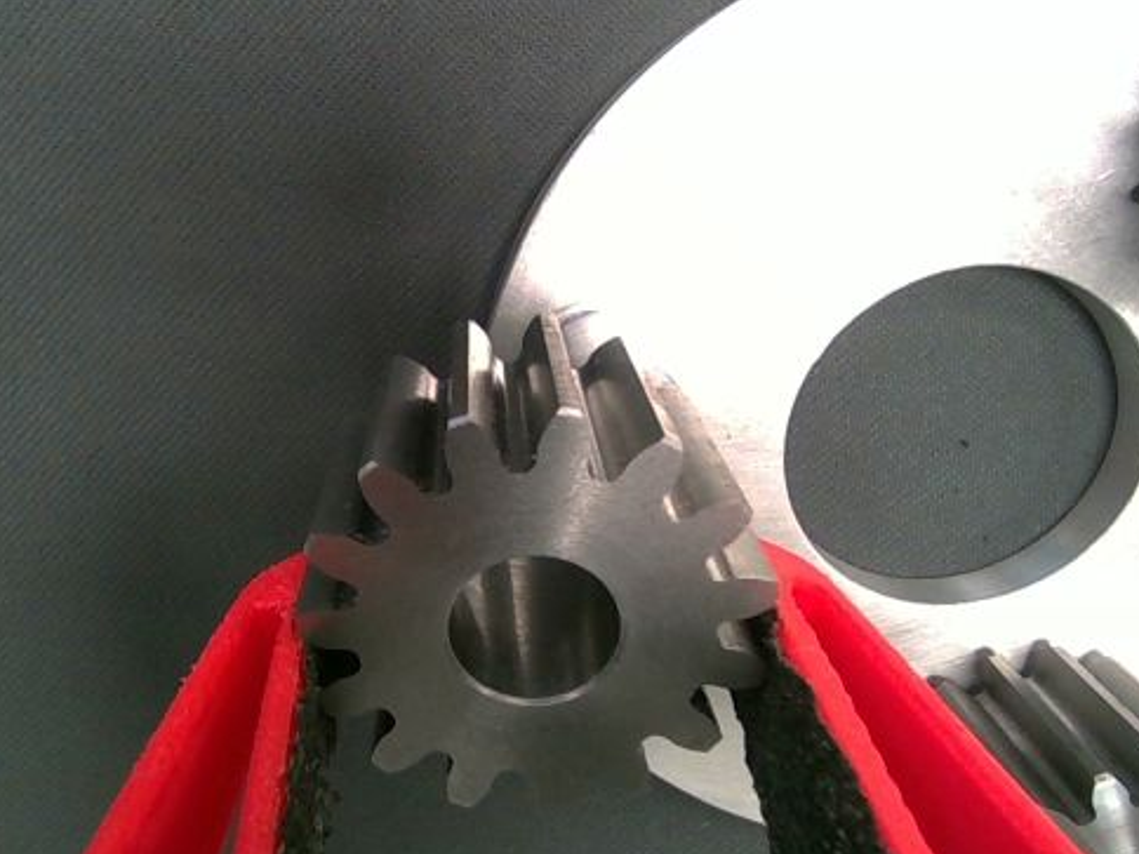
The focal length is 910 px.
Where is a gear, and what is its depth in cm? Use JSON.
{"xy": [613, 554], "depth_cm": 7.5}
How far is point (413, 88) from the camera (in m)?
0.122
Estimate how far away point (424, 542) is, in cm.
7.6
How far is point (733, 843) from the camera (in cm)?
15.3
